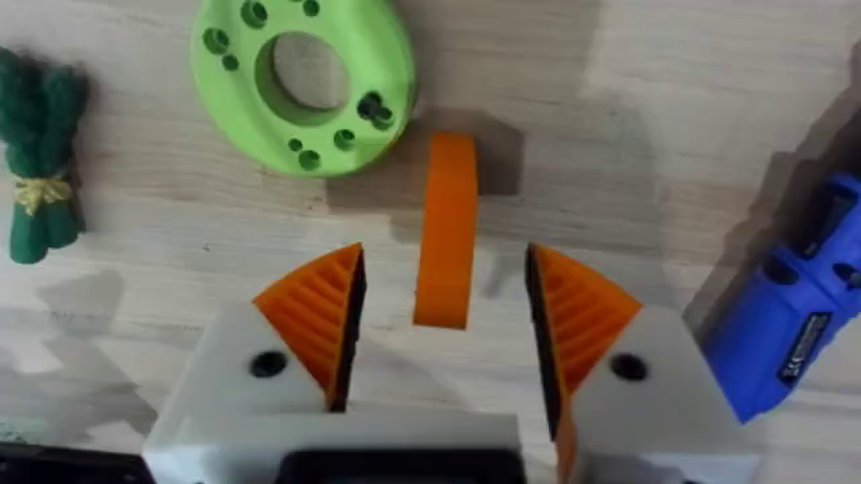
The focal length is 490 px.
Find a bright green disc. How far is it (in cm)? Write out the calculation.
Position in the image: (306, 141)
Endpoints: (198, 88), (413, 88)
Size in pixels = 413 - 198 = 215 px
Actual size ≈ 8.7 cm
Distance = focal length · actual size / size in pixels = 490 · 8.7 / 215 = 19.8 cm
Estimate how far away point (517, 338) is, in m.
0.30
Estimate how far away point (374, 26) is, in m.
0.18
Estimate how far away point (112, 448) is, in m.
0.38
